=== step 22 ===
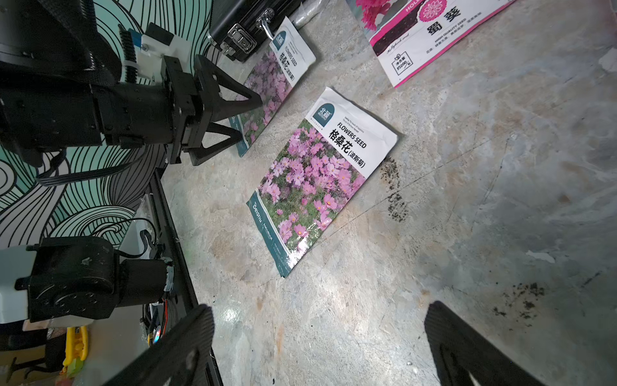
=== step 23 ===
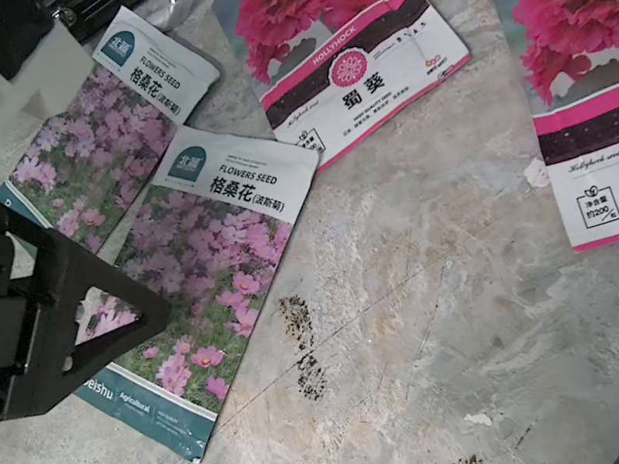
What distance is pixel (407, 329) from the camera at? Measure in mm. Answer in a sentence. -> Its depth is about 245 millimeters.
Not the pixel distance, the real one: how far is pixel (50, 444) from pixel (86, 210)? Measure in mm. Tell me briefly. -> About 144 millimeters, straight-line.
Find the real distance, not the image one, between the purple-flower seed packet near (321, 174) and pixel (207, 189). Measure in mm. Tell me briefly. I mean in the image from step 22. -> Just about 243 millimeters.
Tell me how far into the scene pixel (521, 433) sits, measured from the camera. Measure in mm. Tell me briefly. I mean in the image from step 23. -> Estimated at 206 millimeters.
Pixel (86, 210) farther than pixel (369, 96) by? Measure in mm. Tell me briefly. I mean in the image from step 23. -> Around 61 millimeters, I think.
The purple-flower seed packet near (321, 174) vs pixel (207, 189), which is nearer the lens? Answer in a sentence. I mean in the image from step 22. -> The purple-flower seed packet near (321, 174) is nearer the lens.
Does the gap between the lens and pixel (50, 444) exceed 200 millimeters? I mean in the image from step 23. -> yes
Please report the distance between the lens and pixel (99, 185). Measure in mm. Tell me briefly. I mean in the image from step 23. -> 375 millimeters or so.
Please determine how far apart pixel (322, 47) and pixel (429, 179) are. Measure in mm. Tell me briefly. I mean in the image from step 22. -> Approximately 205 millimeters.
